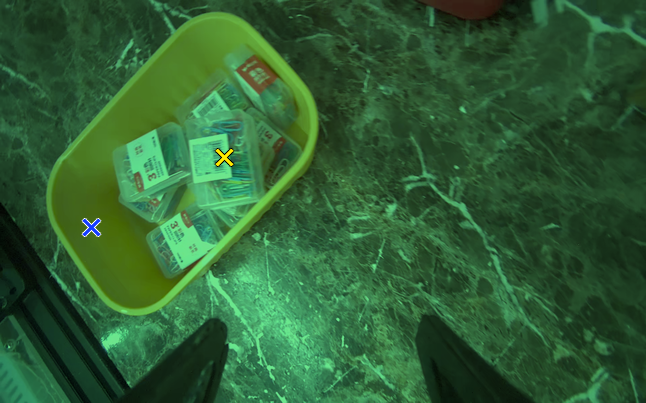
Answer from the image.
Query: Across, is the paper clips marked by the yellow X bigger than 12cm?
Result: no
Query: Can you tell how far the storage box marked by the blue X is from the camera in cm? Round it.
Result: 22cm
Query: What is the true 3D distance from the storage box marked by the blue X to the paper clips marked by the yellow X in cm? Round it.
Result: 16cm
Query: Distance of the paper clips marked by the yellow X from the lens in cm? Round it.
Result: 18cm
